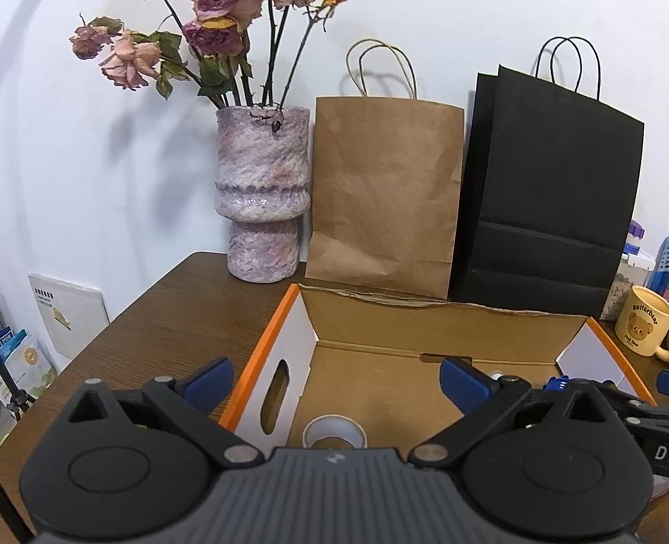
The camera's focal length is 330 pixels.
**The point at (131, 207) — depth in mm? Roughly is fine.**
557 millimeters

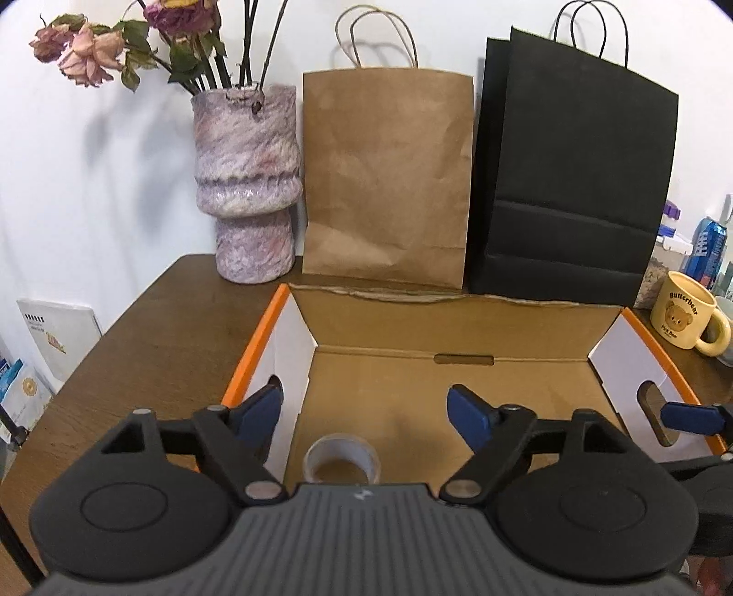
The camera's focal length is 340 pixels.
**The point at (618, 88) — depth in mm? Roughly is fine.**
245 millimeters

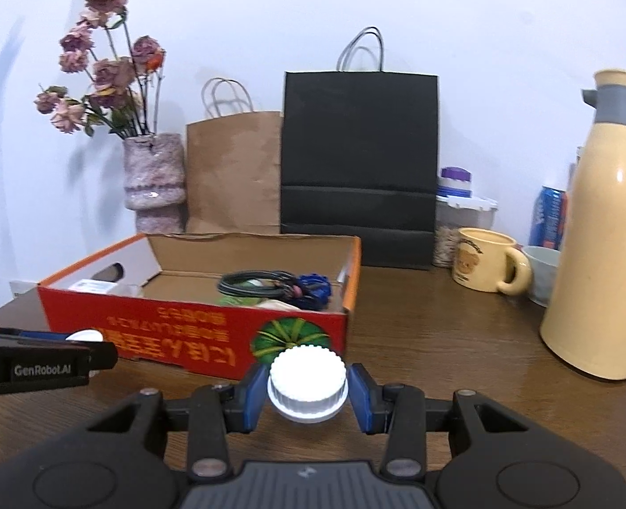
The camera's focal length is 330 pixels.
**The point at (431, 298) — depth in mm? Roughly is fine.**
412 millimeters

